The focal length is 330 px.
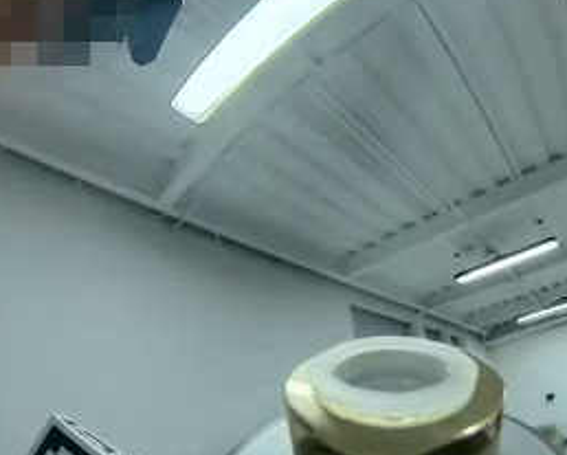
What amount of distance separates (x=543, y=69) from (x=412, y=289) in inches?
134.07

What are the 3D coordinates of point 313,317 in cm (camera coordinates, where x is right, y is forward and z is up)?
(26.8, 322.2, -88.2)

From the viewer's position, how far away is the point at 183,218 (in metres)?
2.551

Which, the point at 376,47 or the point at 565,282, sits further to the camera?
the point at 565,282

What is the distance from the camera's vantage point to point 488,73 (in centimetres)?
166.6

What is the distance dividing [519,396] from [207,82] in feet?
22.275

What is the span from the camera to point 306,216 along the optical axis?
2959 millimetres

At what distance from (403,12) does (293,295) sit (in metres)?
2.478

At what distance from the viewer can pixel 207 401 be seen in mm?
2170

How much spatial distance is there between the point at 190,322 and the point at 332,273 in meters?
1.602

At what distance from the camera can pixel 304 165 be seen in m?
2.448

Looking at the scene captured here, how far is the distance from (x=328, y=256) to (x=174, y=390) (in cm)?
200.2

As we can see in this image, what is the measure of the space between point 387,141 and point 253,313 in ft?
5.640

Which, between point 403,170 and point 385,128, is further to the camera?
point 403,170

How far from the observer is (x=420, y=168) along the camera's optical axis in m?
2.394

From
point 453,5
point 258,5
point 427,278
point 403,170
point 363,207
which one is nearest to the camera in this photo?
point 258,5

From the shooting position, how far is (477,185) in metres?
2.491

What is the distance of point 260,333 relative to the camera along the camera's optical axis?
8.982 feet

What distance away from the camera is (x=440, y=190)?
257.6cm

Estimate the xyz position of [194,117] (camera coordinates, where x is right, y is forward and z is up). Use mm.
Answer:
(-433, 1654, 521)

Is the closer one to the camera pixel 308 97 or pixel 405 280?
pixel 308 97

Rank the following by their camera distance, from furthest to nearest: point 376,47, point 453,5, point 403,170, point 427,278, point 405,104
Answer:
point 427,278 → point 403,170 → point 405,104 → point 376,47 → point 453,5

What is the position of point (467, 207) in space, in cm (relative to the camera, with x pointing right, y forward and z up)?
(157.9, 263.0, 22.3)
